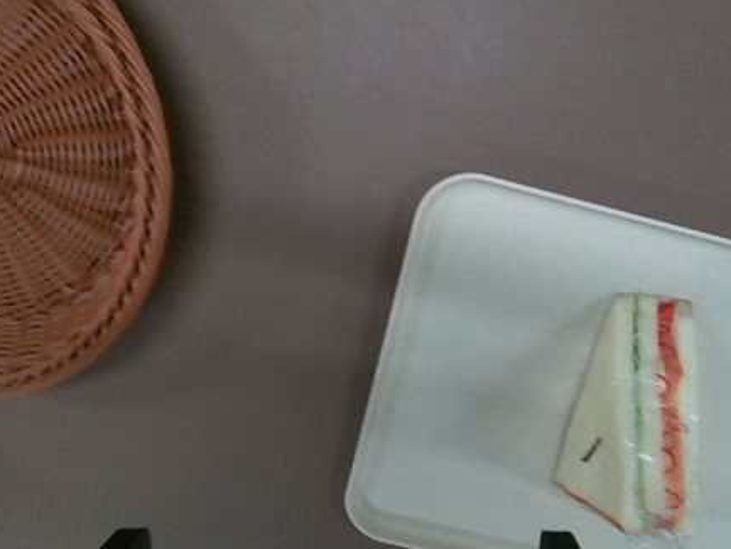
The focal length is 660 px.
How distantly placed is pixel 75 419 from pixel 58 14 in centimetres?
26.3

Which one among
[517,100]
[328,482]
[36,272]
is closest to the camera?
[517,100]

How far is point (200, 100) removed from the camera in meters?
0.405

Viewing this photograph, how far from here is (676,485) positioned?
340 millimetres

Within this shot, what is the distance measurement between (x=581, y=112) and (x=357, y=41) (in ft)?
0.447

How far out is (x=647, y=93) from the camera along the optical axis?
0.377 metres

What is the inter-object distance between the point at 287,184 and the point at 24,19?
0.171 m

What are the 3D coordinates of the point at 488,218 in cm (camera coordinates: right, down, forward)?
(7.6, -3.4, 40.2)

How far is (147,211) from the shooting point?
365 mm

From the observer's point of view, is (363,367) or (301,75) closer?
(301,75)

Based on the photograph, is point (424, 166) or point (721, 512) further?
point (721, 512)

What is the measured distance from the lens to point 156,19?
15.59 inches

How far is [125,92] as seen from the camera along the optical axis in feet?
1.147

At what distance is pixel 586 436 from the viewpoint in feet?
1.304

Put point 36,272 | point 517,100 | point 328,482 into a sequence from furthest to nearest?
point 328,482 > point 36,272 > point 517,100

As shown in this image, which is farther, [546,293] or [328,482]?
[328,482]

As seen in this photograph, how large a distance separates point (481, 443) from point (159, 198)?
10.15 inches

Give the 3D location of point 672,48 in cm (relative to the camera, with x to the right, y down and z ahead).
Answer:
(17.4, -12.7, 37.0)

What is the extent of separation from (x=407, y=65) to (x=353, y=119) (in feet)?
0.144

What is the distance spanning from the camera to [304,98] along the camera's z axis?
399 mm

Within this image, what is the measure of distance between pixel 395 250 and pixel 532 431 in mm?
155

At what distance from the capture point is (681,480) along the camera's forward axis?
13.43 inches

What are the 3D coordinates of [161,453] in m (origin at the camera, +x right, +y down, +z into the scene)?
(-0.146, 0.129, 0.467)
